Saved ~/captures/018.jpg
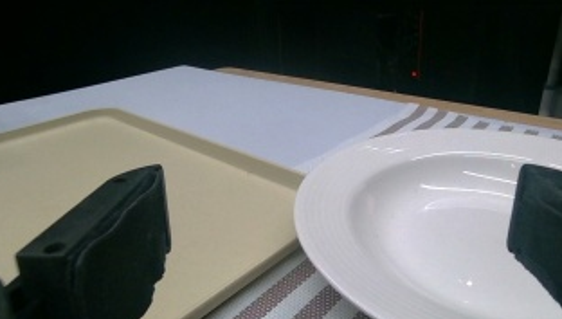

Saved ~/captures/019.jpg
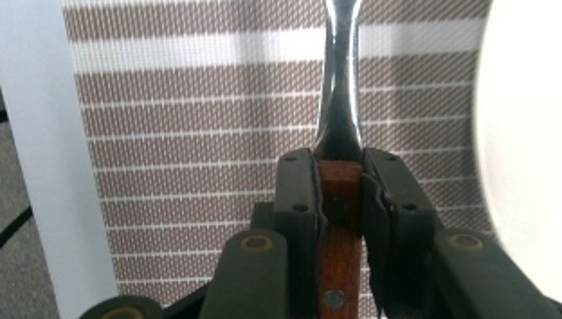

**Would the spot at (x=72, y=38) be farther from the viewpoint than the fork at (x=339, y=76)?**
Yep.

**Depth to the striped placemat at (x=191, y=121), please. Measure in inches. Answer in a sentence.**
The camera sees the striped placemat at (x=191, y=121) at a depth of 6.0 in.

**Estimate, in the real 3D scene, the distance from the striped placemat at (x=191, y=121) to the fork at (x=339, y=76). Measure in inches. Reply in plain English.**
Straight-line distance, the striped placemat at (x=191, y=121) to the fork at (x=339, y=76): 3.2 in.

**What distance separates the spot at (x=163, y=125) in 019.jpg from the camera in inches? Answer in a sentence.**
In camera coordinates, the spot at (x=163, y=125) in 019.jpg has a depth of 6.0 in.

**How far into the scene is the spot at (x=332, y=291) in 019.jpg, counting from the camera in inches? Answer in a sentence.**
The distance from the camera to the spot at (x=332, y=291) in 019.jpg is 3.6 in.

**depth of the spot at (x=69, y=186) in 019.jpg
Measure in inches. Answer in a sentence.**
Looking through the camera, the spot at (x=69, y=186) in 019.jpg is about 6.4 in away.

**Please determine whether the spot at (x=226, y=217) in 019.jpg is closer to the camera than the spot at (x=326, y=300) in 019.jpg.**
Nope.

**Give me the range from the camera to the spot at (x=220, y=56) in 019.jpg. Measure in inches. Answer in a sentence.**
The camera sees the spot at (x=220, y=56) in 019.jpg at a depth of 5.7 in.

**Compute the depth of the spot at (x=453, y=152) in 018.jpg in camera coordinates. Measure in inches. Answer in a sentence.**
From where the picture was taken, the spot at (x=453, y=152) in 018.jpg is about 10.6 in away.

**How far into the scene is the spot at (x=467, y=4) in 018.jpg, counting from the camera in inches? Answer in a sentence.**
From where the picture was taken, the spot at (x=467, y=4) in 018.jpg is about 43.3 in away.

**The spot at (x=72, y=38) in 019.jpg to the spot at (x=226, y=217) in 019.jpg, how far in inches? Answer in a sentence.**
The straight-line distance between the spot at (x=72, y=38) in 019.jpg and the spot at (x=226, y=217) in 019.jpg is 3.5 in.

